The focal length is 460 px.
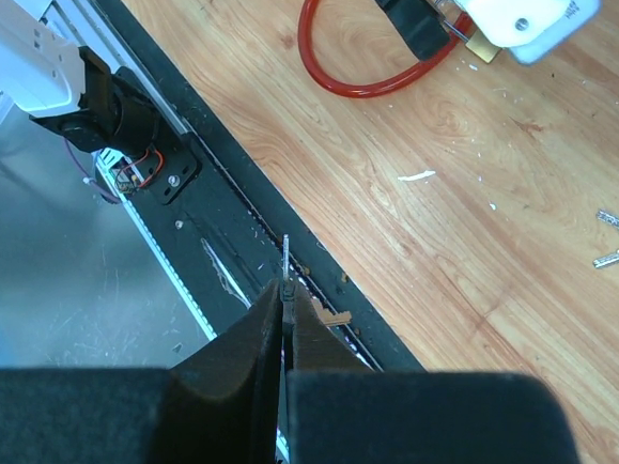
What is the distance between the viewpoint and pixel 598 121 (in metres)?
0.360

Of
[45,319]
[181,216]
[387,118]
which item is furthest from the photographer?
[45,319]

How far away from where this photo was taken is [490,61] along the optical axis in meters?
0.399

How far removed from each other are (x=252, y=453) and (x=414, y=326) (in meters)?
0.362

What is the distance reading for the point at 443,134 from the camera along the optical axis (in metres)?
0.412

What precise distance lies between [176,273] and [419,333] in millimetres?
282

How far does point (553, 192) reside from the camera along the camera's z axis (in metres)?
0.369

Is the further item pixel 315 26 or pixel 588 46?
pixel 315 26

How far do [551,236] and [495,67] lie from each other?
153 mm

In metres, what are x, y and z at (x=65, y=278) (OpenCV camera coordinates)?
(-0.328, 0.062, 0.613)

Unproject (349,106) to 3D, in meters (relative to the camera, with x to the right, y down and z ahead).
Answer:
(0.039, -0.124, 0.455)

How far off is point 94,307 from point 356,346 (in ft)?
1.154

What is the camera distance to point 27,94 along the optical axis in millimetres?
394

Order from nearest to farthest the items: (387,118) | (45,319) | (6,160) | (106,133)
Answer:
(387,118)
(106,133)
(45,319)
(6,160)

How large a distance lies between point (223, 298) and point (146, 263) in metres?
0.121

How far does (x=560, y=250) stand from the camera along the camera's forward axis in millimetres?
364

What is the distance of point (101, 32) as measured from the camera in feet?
2.074

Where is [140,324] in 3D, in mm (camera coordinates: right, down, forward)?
(-202, 110, 547)

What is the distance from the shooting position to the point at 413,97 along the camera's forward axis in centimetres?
42.7

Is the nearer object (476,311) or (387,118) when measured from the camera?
(476,311)

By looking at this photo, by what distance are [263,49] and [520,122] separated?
280mm

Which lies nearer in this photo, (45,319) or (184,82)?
(184,82)

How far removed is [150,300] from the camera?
0.543 meters
